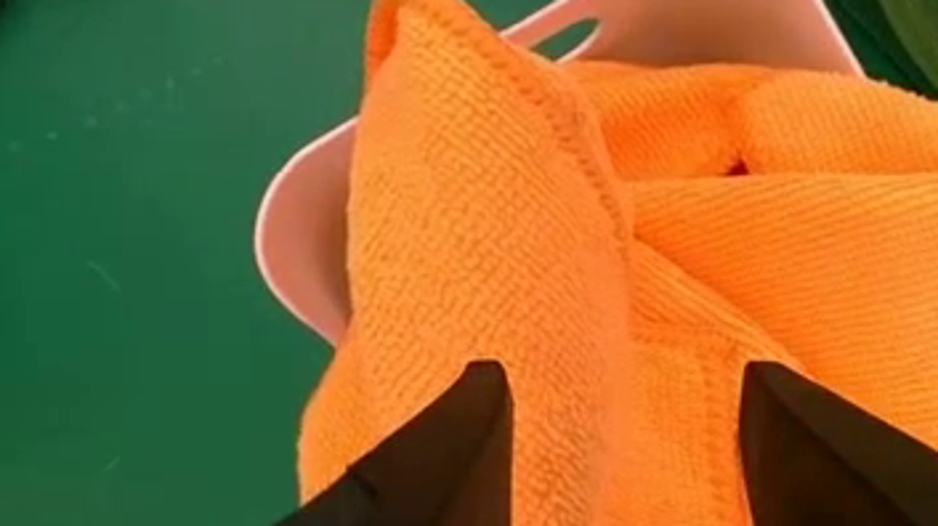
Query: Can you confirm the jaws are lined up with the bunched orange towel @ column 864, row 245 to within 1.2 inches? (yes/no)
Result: no
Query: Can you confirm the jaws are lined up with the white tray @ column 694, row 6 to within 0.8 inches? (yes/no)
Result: no
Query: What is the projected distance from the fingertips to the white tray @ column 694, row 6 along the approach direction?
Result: 12.2 centimetres
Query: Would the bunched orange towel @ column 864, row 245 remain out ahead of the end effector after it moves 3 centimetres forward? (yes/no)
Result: yes
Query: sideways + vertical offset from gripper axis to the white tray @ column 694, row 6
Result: right: 2.5 centimetres and up: 4.2 centimetres
